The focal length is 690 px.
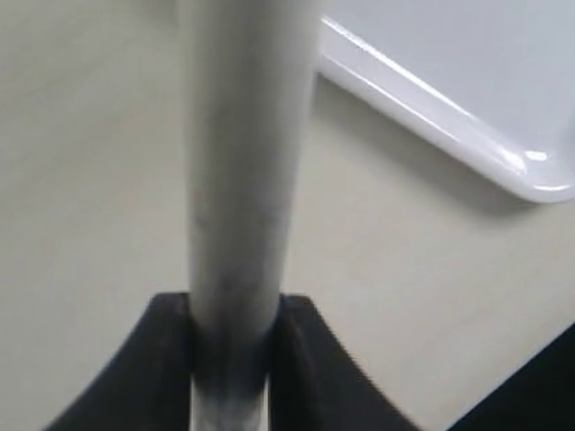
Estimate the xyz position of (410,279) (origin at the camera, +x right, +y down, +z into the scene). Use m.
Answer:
(0.045, 0.023, 0.264)

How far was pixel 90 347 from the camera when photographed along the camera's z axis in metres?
0.231

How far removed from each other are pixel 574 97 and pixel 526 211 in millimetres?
47

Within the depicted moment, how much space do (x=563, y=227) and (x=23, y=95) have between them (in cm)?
20.6

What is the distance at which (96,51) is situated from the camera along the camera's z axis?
0.213 meters

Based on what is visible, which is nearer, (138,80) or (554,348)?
(138,80)

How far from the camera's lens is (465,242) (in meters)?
0.269

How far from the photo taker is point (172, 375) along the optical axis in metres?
0.090

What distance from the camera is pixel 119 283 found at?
23.0 cm

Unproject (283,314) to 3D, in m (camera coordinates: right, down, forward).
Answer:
(-0.001, 0.015, 0.109)

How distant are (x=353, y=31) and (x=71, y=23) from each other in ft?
0.311

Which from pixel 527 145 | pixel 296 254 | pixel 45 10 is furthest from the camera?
pixel 527 145

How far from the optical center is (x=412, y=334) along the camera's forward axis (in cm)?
26.9

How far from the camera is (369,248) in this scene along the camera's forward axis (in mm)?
257

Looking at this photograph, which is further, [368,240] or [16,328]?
[368,240]

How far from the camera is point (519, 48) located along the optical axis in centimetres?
26.0

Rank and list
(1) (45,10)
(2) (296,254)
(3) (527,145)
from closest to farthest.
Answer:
(1) (45,10) < (2) (296,254) < (3) (527,145)

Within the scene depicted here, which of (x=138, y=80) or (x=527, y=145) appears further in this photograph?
(x=527, y=145)

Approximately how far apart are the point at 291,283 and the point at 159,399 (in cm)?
16.7

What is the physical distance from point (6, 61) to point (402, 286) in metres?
0.159

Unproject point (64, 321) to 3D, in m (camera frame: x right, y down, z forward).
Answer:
(-0.073, 0.035, 0.227)

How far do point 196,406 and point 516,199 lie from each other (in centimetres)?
18.9

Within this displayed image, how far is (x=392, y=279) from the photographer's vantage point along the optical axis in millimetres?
262
